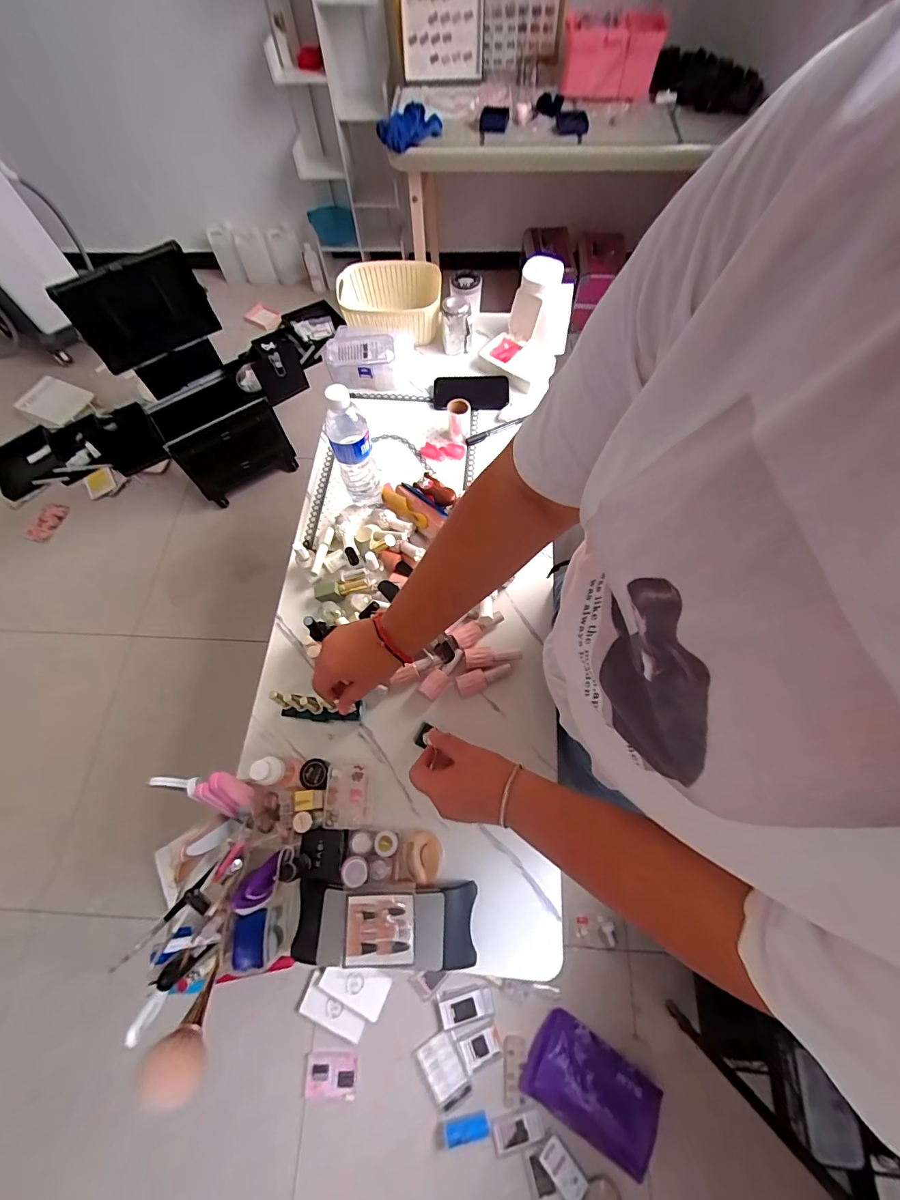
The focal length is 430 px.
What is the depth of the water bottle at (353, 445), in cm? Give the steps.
Edge pixels: (329, 385), (374, 506)
Real size ≈ 20.6 cm
Size in the image = √((374 - 329)² + (506 - 385)²) = 129 px
Depth = focal length · real size / size in the image = 430 · 20.6 / 129 = 68.7 cm
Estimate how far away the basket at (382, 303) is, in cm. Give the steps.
Edge pixels: (336, 303), (440, 303)
Real size ≈ 22.3 cm
Size in the image = 440 - 336 = 104 px
Depth = focal length · real size / size in the image = 430 · 22.3 / 104 = 92.2 cm
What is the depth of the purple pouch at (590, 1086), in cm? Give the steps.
Edge pixels: (531, 1043), (656, 1141)
Real size ≈ 36.5 cm
Size in the image = √((656 - 531)² + (1141 - 1043)²) = 159 px
Depth = focal length · real size / size in the image = 430 · 36.5 / 159 = 98.7 cm
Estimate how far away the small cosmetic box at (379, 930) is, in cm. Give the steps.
Edge pixels: (378, 893), (378, 968)
Real size ≈ 8.4 cm
Size in the image = 968 - 893 = 75 px
Depth = focal length · real size / size in the image = 430 · 8.4 / 75 = 48.2 cm
